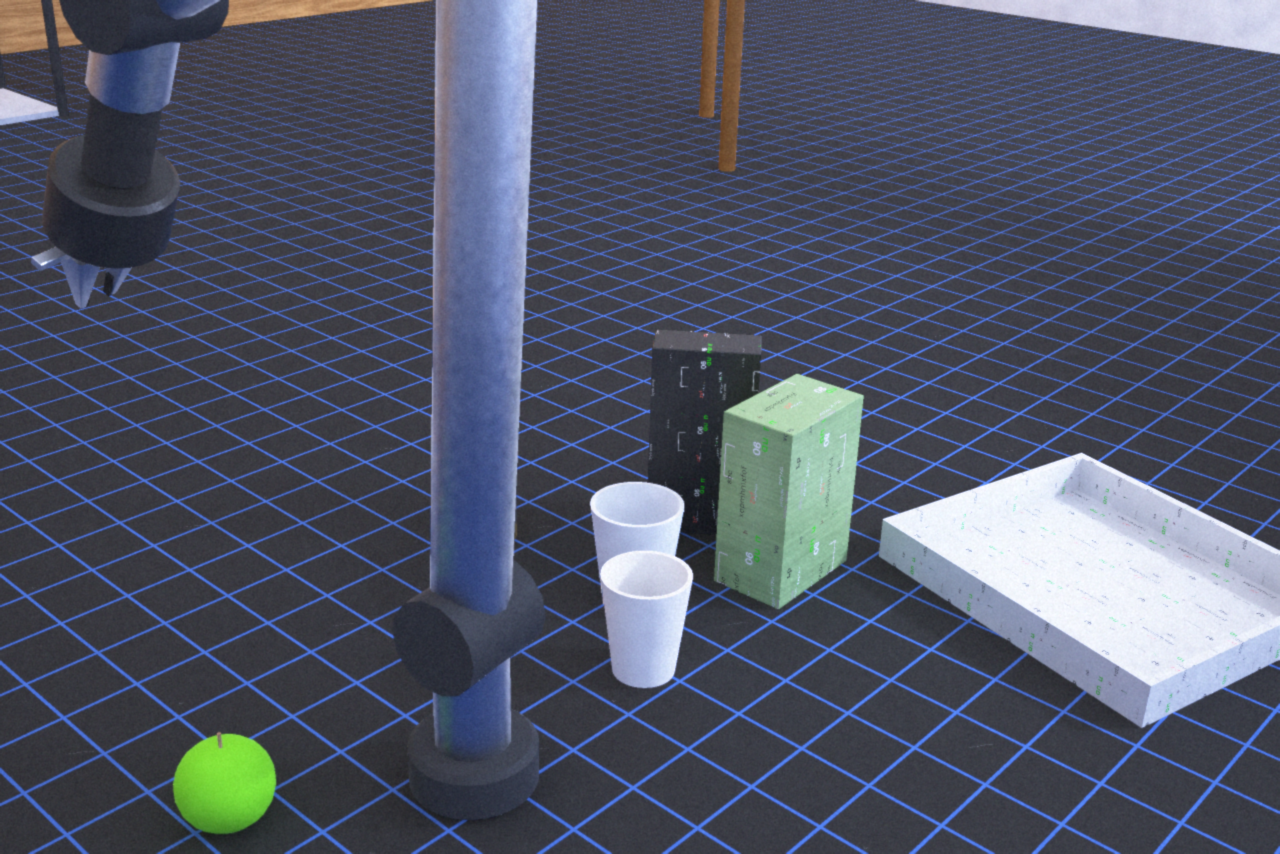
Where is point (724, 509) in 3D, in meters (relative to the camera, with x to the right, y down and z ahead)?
(0.068, 0.066, 1.122)

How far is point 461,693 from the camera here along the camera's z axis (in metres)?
0.844

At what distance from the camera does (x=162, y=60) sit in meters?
0.826

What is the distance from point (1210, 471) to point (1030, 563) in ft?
0.956

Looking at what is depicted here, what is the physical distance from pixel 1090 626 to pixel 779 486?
0.895 feet

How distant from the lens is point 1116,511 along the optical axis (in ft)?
4.193

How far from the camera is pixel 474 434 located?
0.783 metres

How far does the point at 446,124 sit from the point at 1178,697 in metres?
0.666

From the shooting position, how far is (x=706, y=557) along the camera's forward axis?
46.86 inches

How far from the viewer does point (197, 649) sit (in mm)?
1049

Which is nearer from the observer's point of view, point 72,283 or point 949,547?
point 72,283

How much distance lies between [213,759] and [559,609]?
330 mm

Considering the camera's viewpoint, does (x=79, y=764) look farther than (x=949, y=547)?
No

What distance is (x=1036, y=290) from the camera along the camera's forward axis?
1.823m

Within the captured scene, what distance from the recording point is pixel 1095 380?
155.9 centimetres

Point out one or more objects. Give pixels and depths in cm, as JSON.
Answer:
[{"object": "cup", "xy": [645, 619], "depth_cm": 98.7}, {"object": "box", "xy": [696, 414], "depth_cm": 117.7}]

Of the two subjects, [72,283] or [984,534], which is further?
[984,534]

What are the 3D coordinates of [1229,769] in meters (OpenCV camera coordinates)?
(0.401, 0.233, 0.956)
